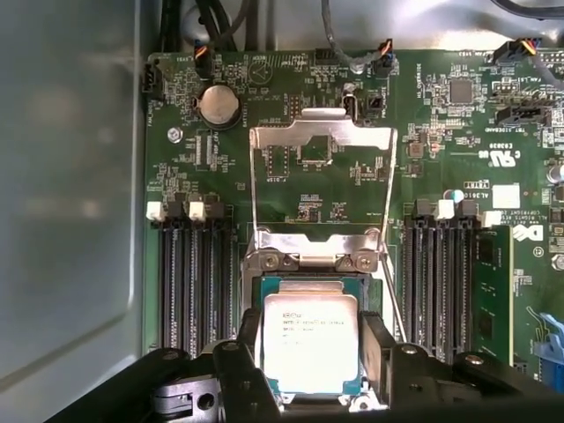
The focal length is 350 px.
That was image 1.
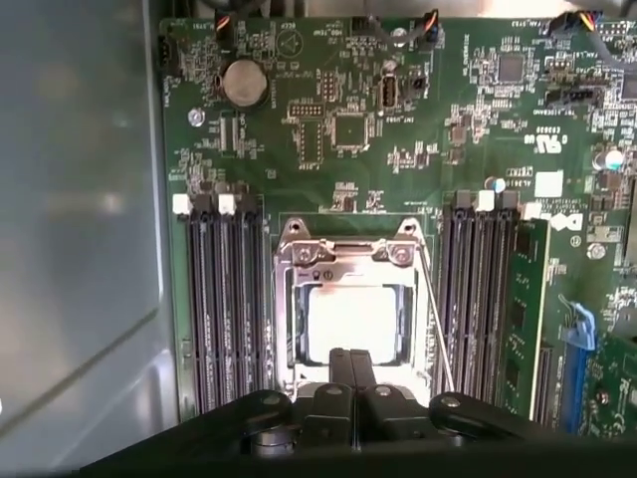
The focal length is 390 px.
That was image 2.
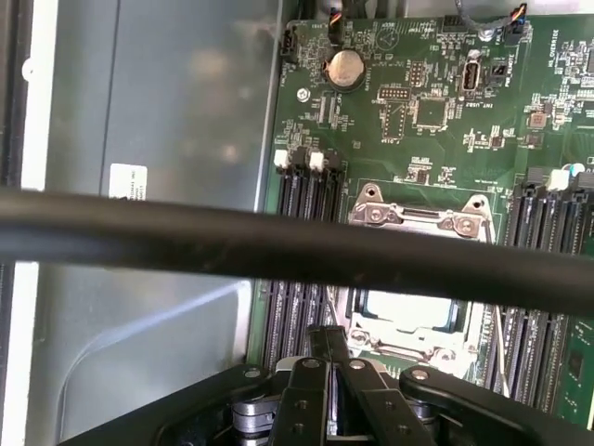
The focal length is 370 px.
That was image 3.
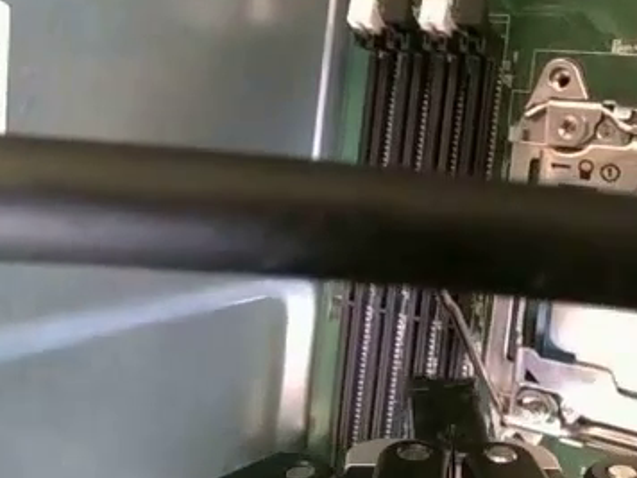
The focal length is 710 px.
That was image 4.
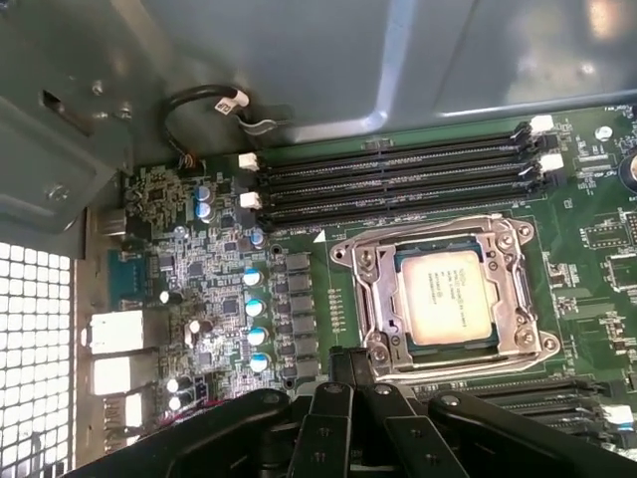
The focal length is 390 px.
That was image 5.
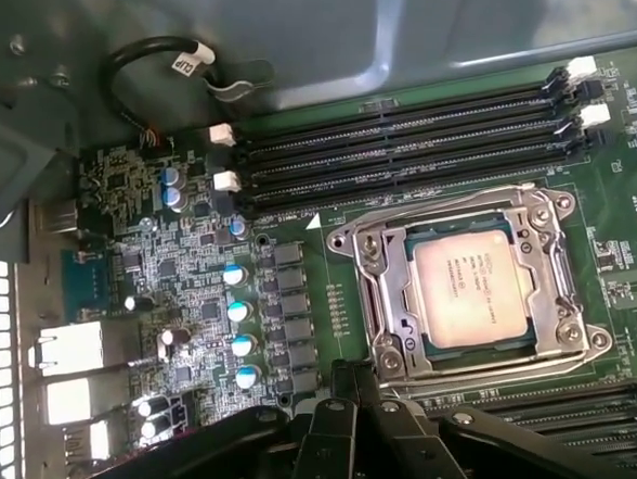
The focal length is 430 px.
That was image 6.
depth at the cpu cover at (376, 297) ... 17.0 cm
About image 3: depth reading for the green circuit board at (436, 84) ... 19.4 cm
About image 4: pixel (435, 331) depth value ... 19.2 cm
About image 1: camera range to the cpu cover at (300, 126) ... 14.2 cm
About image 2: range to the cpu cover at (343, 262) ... 18.8 cm
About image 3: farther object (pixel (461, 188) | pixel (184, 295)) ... pixel (461, 188)
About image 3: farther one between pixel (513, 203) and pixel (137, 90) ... pixel (513, 203)
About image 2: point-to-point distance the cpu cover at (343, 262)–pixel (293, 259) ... 2.4 cm
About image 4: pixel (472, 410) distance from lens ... 14.1 cm
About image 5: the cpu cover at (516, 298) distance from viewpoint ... 18.6 cm
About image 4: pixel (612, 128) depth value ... 16.1 cm
